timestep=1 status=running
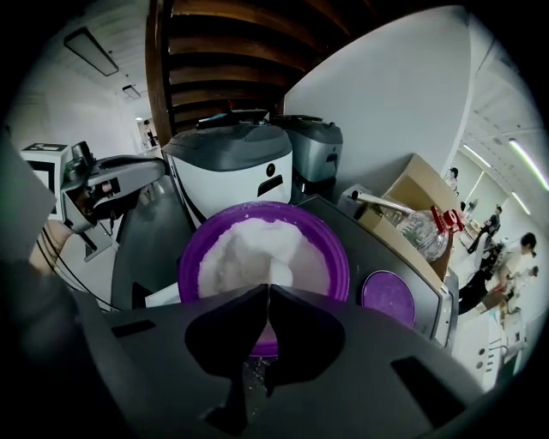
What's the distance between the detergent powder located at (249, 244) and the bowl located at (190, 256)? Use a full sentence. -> The bowl located at (190, 256) lies at a distance from the detergent powder located at (249, 244) of about 0.068 meters.
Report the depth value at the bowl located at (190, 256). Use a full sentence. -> From the viewpoint of this photo, the bowl located at (190, 256) is 0.123 meters away.
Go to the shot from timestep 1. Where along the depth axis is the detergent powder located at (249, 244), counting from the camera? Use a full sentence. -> The camera depth at the detergent powder located at (249, 244) is 0.155 meters.
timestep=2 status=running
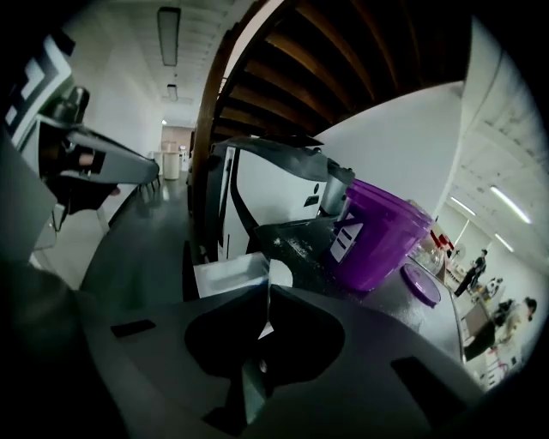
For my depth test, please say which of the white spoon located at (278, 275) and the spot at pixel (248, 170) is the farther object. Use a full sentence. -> Between the white spoon located at (278, 275) and the spot at pixel (248, 170), the one lying at greater depth is the spot at pixel (248, 170).
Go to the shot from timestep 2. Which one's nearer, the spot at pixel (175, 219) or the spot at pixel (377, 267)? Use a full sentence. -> In the depth comparison of the spot at pixel (175, 219) and the spot at pixel (377, 267), the closer one is the spot at pixel (377, 267).
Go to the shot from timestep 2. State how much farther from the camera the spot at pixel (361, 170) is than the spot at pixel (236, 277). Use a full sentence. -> The depth gap between the spot at pixel (236, 277) and the farther spot at pixel (361, 170) is 0.918 meters.
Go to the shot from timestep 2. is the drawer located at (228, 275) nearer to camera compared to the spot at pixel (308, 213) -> Yes.
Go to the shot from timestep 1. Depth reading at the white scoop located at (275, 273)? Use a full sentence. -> In camera coordinates, the white scoop located at (275, 273) has a depth of 0.123 meters.
